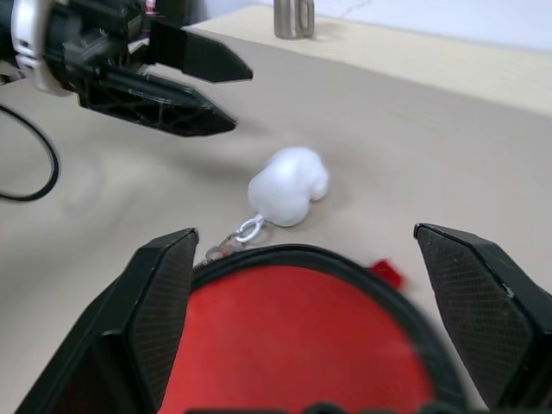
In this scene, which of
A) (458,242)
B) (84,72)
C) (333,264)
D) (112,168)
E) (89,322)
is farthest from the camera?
(112,168)

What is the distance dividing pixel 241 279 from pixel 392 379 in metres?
0.102

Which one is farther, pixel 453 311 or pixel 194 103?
pixel 194 103

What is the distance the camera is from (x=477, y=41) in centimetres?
50.7

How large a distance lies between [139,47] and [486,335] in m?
0.240

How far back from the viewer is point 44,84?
182mm

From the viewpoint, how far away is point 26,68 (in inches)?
6.95

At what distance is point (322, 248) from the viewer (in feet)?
0.759

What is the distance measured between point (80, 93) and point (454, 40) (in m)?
0.541

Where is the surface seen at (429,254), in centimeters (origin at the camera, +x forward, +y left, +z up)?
(9.7, -4.6, -1.4)

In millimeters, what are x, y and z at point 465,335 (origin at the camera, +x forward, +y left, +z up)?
(78, -45, -30)

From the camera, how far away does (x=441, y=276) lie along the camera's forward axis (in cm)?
9.0

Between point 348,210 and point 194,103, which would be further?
point 348,210

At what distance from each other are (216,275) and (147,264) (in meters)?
0.150

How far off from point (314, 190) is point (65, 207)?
0.218 meters

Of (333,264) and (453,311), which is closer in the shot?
(453,311)

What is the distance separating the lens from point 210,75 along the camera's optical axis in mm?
249

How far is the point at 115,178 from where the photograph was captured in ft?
1.053

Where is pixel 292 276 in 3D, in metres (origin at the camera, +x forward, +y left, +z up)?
(0.218, -0.014, -0.045)

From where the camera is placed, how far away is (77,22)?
0.173 m

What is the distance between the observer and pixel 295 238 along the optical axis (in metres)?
0.250

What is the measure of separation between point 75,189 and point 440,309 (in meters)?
0.321

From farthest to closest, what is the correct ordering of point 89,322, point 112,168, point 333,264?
point 112,168
point 333,264
point 89,322
